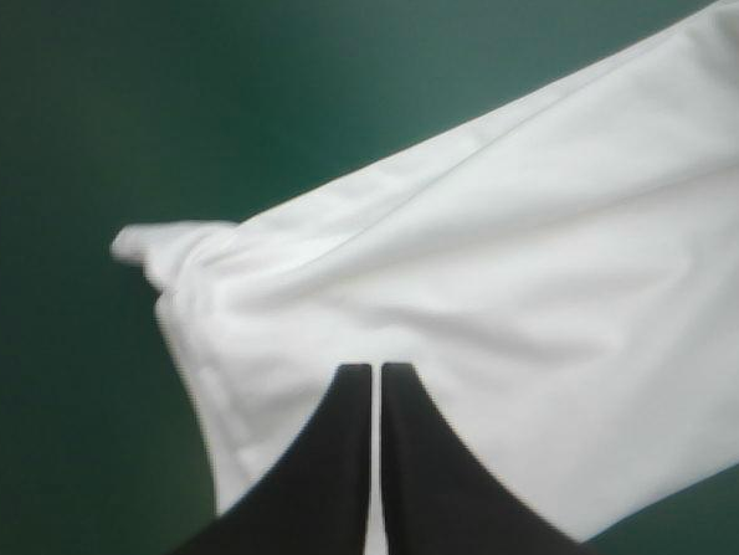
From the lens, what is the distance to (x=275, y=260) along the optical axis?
0.311 meters

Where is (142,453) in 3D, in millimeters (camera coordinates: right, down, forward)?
(-119, 92, 331)

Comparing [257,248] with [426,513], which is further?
[257,248]

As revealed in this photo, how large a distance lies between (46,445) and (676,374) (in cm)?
32.1

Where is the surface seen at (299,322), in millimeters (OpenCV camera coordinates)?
(-34, 22, 304)

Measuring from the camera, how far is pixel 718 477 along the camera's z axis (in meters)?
0.282

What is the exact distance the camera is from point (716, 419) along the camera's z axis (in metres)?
0.280

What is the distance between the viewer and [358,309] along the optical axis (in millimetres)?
301

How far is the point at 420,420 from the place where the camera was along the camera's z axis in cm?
9.4

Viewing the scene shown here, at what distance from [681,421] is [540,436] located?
0.204 ft

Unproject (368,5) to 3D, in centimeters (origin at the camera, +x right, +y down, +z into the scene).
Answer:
(-0.1, -14.0, 31.1)

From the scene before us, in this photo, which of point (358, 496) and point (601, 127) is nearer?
point (358, 496)

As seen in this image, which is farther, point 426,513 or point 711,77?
point 711,77

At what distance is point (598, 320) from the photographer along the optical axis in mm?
289

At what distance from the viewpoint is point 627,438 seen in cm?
28.9

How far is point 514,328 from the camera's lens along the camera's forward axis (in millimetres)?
295

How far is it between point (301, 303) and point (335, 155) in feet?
0.256

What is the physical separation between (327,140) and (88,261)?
14.6cm

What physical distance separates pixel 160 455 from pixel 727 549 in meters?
0.274

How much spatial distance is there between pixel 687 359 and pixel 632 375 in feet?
0.079

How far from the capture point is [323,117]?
12.36 inches
